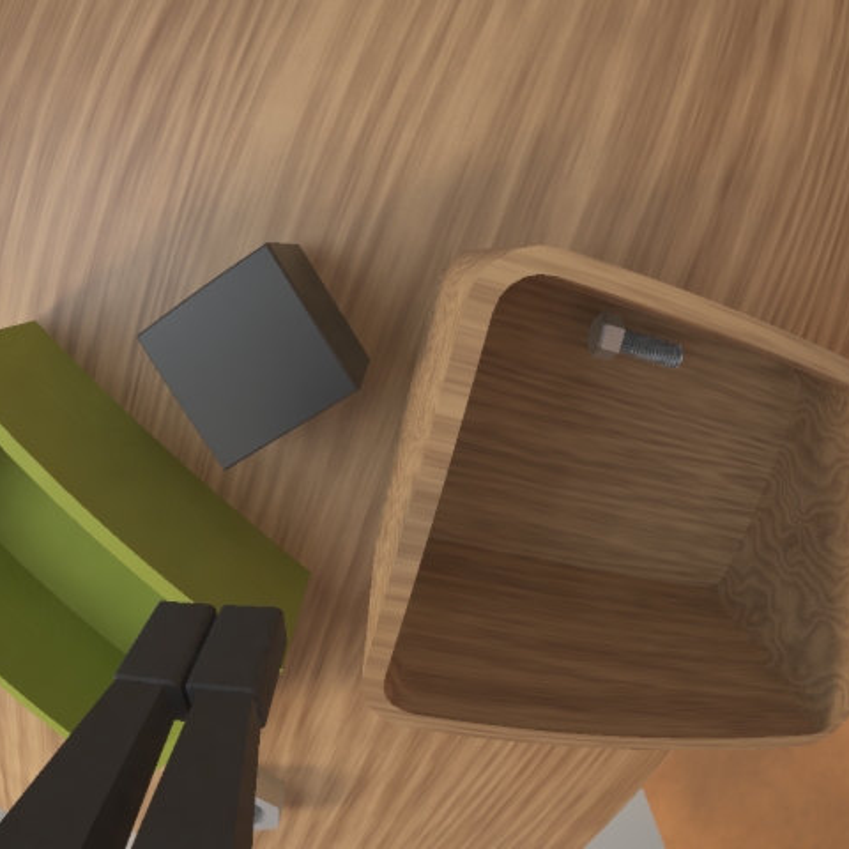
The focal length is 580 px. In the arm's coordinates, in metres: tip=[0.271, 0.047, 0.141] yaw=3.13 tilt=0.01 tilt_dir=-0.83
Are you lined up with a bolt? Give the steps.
Bolt: at (616, 340)
Going straight down, the gripper lands at: (308, 445)
Error right in the image ≈ 0.094 m
Error up in the image ≈ 0.037 m
Image right, in the arm's axes = (cos(yaw), sin(yaw)) = (cos(3.13), sin(3.13)) = (-1.000, 0.012)
Image up, in the arm's axes = (-sin(yaw), cos(yaw)) = (-0.012, -1.000)
Move = error right · image right + error up · image up = 0.094 · (-1.000, 0.012) + 0.037 · (-0.012, -1.000) = (-0.094, -0.036) m
New position = tip + move = (0.271, 0.047) + (-0.094, -0.036) = (0.177, 0.011) m
Length of the move = √((-0.094)² + (-0.036)²) = 0.101 m
Lined up (within 0.02 m)? 0.101 ≥ 0.02, so no
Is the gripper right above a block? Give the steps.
Block: at (257, 352)
Going straight down, the gripper lands at: (308, 445)
Error right in the image ≈ -0.003 m
Error up in the image ≈ 0.038 m
Image right, in the arm's axes = (cos(yaw), sin(yaw)) = (cos(3.13), sin(3.13)) = (-1.000, 0.012)
Image up, in the arm's axes = (-sin(yaw), cos(yaw)) = (-0.012, -1.000)
Move = error right · image right + error up · image up = -0.003 · (-1.000, 0.012) + 0.038 · (-0.012, -1.000) = (0.003, -0.038) m
New position = tip + move = (0.271, 0.047) + (0.003, -0.038) = (0.274, 0.009) m
Length of the move = √(0.003² + (-0.038)²) = 0.038 m
Lined up (within 0.02 m)? 0.038 ≥ 0.02, so no
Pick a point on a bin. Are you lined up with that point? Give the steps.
Bin: at (646, 519)
Going straight down, the gripper lands at: (308, 445)
Error right in the image ≈ 0.116 m
Error up in the image ≈ -0.028 m
Image right, in the arm's axes = (cos(yaw), sin(yaw)) = (cos(3.13), sin(3.13)) = (-1.000, 0.012)
Image up, in the arm's axes = (-sin(yaw), cos(yaw)) = (-0.012, -1.000)
Move = error right · image right + error up · image up = 0.116 · (-1.000, 0.012) + (-0.028) · (-0.012, -1.000) = (-0.116, 0.029) m
New position = tip + move = (0.271, 0.047) + (-0.116, 0.029) = (0.155, 0.076) m
Length of the move = √((-0.116)² + 0.029²) = 0.120 m
Lined up (within 0.02 m)? 0.120 ≥ 0.02, so no
